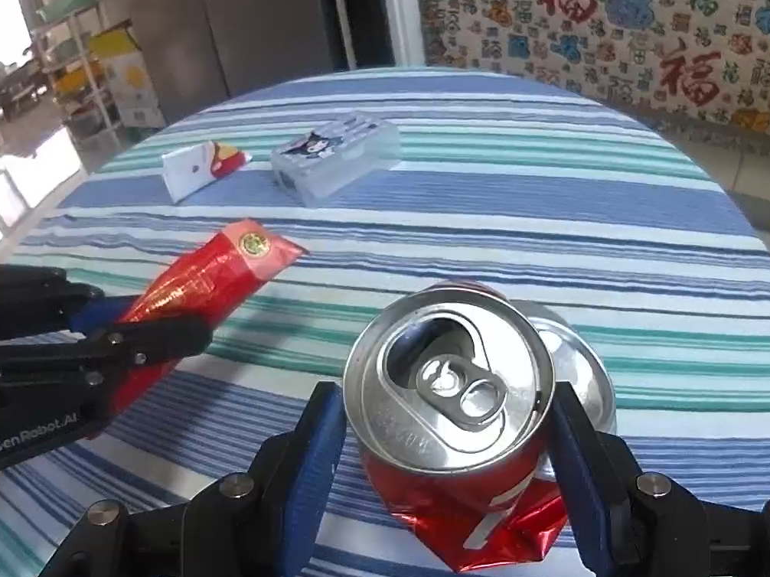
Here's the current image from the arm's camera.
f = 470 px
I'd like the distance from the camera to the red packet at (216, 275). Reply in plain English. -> The depth is 18.0 cm.
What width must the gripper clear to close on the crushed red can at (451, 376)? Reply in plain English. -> About 4.4 cm, judging by the image.
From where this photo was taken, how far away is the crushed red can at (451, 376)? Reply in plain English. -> Approximately 11.2 cm.
